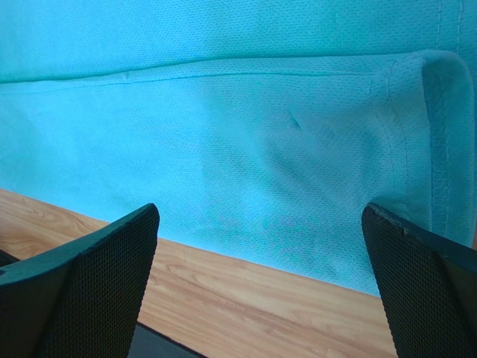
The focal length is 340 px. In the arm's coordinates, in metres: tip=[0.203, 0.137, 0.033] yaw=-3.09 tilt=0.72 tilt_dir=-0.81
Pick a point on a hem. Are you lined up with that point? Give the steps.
Hem: pixel (440, 134)
Spot straight below the gripper: (285, 187)
Error right in the image ~ 0.063 m
Error up in the image ~ 0.036 m
Image right, in the arm's axes = (cos(yaw), sin(yaw)) = (cos(-3.09), sin(-3.09)) = (-0.999, -0.052)
Image up, in the arm's axes = (-sin(yaw), cos(yaw)) = (0.052, -0.999)
Move = error right * image right + error up * image up = 0.063 * (-0.999, -0.052) + 0.036 * (0.052, -0.999) = (-0.061, -0.039) m
New position = tip + move = (0.203, 0.137) + (-0.061, -0.039) = (0.142, 0.098) m
Distance to move = sqrt((-0.061)**2 + (-0.039)**2) = 0.072 m
Lined up (within 0.02 m)? 0.072 >= 0.02, so no
